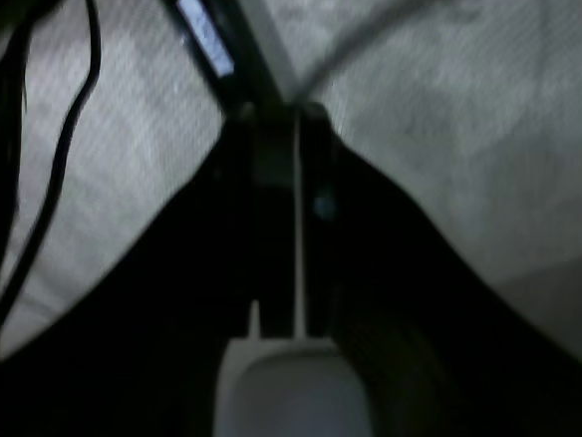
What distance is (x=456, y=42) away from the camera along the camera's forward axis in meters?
0.504

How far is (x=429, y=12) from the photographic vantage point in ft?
1.598

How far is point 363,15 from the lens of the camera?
49.4cm

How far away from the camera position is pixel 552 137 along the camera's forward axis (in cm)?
56.4

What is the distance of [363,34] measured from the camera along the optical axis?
506 mm

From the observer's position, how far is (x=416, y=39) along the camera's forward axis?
506 mm

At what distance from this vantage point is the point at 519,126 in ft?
1.836

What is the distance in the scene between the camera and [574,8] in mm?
472
